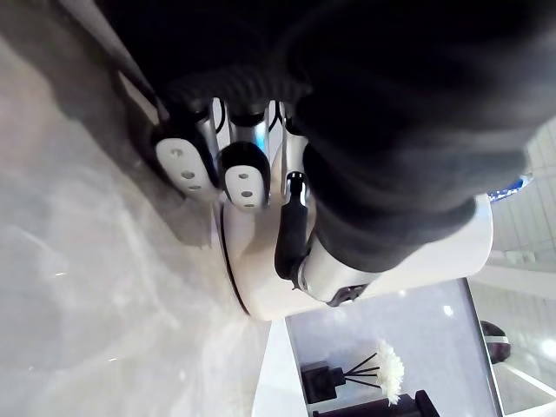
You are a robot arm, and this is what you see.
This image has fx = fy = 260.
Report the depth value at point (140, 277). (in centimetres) 10.8
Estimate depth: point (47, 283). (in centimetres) 7.6
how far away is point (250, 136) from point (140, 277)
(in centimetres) 7.2
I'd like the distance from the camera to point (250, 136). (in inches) 4.1
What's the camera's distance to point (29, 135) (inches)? 2.9
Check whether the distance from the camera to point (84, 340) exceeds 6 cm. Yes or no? Yes.
